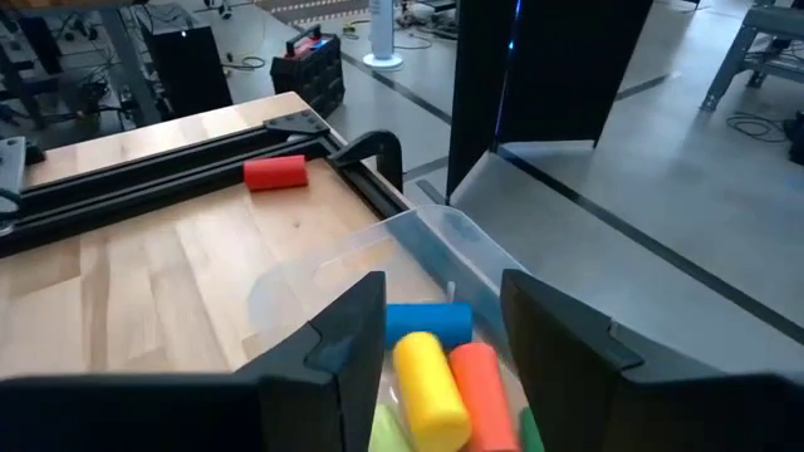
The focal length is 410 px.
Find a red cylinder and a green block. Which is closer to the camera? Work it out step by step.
Red cylinder: pixel (280, 171), depth ≈ 40.5 cm
Green block: pixel (390, 428), depth ≈ 21.4 cm
Compare the depths: 21.4 < 40.5
Closer: green block
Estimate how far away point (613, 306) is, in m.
1.383
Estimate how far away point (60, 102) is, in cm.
200.5
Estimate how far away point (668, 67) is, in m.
3.058
